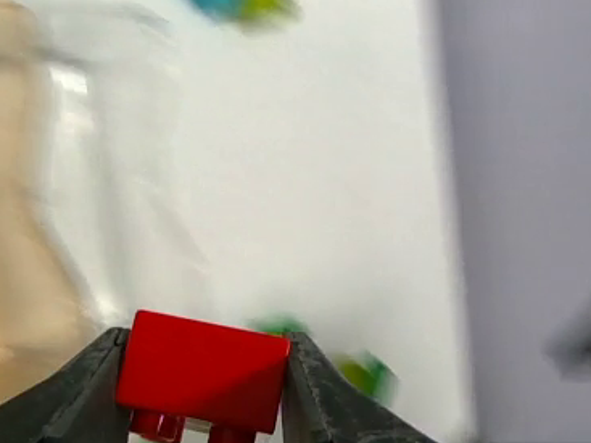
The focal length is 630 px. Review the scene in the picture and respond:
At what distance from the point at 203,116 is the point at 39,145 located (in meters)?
0.129

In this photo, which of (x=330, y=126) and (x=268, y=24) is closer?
(x=268, y=24)

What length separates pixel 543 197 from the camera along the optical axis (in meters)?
0.737

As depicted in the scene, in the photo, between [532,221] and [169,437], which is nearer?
[169,437]

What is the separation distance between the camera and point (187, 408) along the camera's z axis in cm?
12.0

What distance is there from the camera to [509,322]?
780 millimetres

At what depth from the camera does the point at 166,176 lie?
0.398m

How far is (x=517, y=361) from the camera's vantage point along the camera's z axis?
0.781 meters

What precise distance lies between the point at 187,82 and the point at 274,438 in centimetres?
26.4

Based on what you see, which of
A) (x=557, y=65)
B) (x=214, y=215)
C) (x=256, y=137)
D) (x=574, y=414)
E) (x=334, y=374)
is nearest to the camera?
(x=334, y=374)

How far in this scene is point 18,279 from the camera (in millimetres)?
309

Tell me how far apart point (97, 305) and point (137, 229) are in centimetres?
5.4

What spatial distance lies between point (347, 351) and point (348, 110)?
0.695 feet

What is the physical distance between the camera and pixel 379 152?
61.3cm

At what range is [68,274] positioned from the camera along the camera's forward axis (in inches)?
13.13

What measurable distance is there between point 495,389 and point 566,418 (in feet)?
0.276

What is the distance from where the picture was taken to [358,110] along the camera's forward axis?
23.10 inches

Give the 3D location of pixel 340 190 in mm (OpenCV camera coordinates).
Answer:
(37, -25, 557)

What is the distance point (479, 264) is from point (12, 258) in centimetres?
60.4

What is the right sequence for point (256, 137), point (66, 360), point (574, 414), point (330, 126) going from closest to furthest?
point (66, 360), point (256, 137), point (330, 126), point (574, 414)

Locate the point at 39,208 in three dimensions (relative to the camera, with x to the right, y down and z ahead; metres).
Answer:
(-0.135, -0.007, 0.323)

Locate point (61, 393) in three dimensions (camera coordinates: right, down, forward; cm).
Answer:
(-3.7, 2.7, 9.6)

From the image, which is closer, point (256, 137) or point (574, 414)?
point (256, 137)
